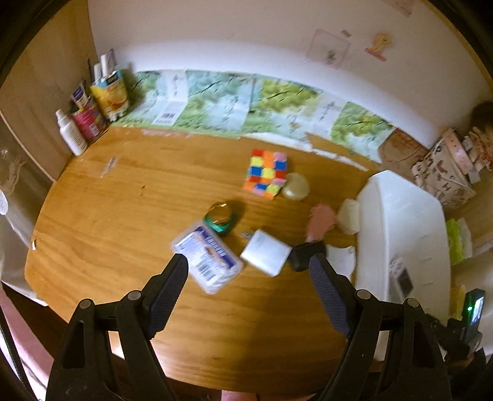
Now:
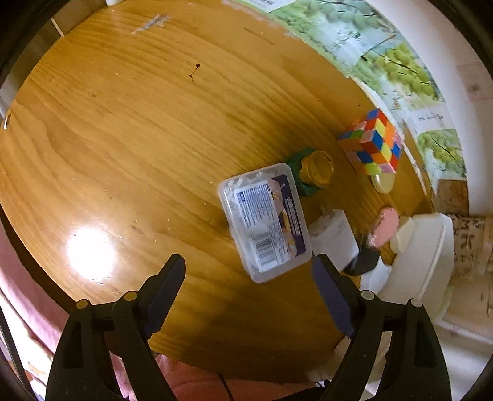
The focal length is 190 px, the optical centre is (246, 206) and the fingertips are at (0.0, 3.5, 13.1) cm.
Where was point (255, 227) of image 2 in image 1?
[194, 260]
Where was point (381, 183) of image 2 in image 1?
[294, 192]
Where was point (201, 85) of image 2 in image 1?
[148, 198]
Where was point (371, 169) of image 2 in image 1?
[272, 190]
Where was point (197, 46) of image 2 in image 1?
[139, 173]
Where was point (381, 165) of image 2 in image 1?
[273, 183]
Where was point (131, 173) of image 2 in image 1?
[129, 258]
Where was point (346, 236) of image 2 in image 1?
[269, 243]
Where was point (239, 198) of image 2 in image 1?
[180, 248]
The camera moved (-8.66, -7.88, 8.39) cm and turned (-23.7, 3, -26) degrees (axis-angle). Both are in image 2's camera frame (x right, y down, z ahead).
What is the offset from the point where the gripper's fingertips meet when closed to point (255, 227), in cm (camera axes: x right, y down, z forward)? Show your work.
In image 1: (194, 260)
Lens distortion: small
Without the rotation = (194, 260) rotated by (23.7, -3, 26) degrees = (183, 152)
Disparity in y = 152 - 227 = -75 px
Pixels from centre = 152 - 206 = -54 px
Depth = (focal length × move down - pixels from centre × move ahead) / disparity = (190 × (-7.88) - (-54) × 8.39) / (-75) = (-1497.2 - (-453.06)) / (-75) = -1044.14 / (-75) = 13.9 cm
Right of the camera = (x - centre x) × depth / focal length = (255 - 246) × 13.9 / 190 = 0.7 cm
Down from the camera = (y - centre y) × depth / focal length = (227 - 206) × 13.9 / 190 = 1.5 cm
From the fingertips = (right, down, depth) - fingertips = (0.7, 1.5, 13.9) - (0.0, 3.5, 13.1) = (0.7, -2.0, 0.8) cm
Between the fingers? maybe
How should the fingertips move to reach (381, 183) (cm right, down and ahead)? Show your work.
In image 1: (294, 192)
Lens distortion: too large to triangulate
Estimated depth ≈ 20.7 cm
Right of the camera ≈ 18.0 cm
Down from the camera ≈ -3.1 cm
From the fingertips = (right, down, depth) - fingertips = (18.0, -3.1, 20.7) - (0.0, 3.5, 13.1) = (18.0, -6.6, 7.6) cm
Between the fingers? no
